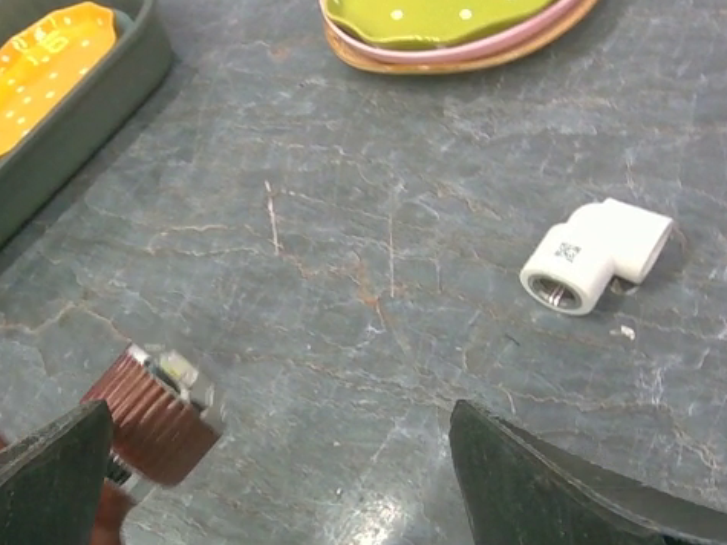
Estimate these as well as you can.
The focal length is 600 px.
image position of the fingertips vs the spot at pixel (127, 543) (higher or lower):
higher
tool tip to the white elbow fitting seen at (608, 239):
20.9 centimeters
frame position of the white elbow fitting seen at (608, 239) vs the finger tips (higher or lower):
higher
